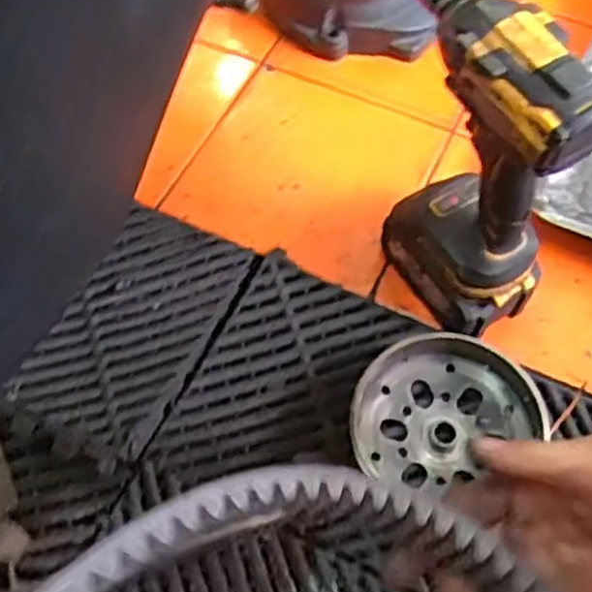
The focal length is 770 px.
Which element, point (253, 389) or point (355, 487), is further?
point (253, 389)

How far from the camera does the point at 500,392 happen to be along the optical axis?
1.857 feet

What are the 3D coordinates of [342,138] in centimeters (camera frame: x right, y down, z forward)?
(4.2, -14.2, 69.0)

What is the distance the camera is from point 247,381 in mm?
592

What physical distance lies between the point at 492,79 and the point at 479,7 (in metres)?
0.048

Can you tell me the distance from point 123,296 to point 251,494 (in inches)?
14.52

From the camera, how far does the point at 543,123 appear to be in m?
0.402

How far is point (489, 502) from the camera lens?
0.349 meters

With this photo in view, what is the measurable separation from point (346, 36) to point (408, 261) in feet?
0.868

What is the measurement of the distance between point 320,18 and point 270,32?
58 mm

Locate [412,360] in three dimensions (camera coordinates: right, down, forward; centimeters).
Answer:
(8.7, 4.8, 58.2)

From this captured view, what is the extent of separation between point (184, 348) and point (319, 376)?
0.344 feet

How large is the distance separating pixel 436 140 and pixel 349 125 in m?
0.080

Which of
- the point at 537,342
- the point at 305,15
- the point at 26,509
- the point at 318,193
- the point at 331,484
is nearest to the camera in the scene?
the point at 331,484

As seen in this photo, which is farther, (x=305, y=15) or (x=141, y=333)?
(x=305, y=15)

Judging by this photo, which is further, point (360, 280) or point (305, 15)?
point (305, 15)

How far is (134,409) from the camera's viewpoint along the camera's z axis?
0.565 m

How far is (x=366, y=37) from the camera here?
737 mm

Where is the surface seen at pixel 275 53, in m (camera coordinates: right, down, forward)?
(-0.021, -0.244, 0.768)

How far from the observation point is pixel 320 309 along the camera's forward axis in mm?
612

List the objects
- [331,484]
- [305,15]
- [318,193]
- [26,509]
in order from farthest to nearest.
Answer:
[305,15] > [318,193] > [26,509] > [331,484]

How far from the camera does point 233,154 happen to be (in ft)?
2.250

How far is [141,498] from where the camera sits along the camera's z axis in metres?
0.549
